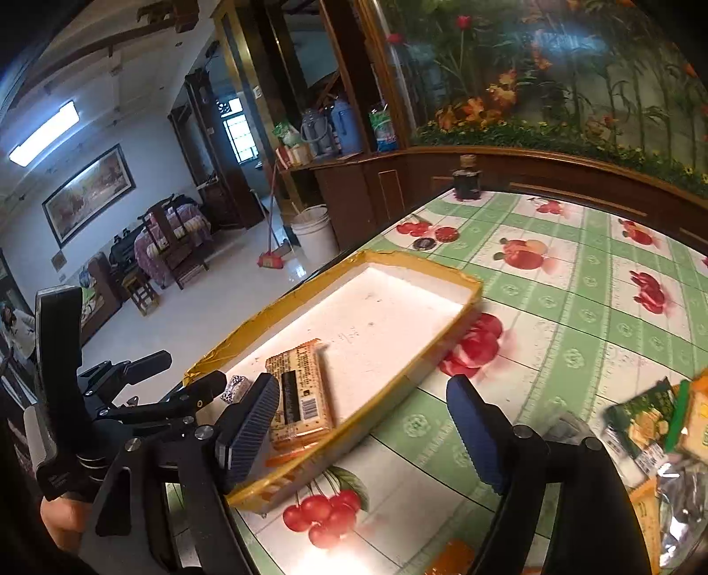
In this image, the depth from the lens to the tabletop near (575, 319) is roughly 23cm.
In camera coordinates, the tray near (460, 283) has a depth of 27cm.
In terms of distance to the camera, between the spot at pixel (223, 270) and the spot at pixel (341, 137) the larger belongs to the spot at pixel (223, 270).
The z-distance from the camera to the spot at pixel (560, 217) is 38cm.
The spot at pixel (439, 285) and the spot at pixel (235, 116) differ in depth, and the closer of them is the spot at pixel (439, 285).
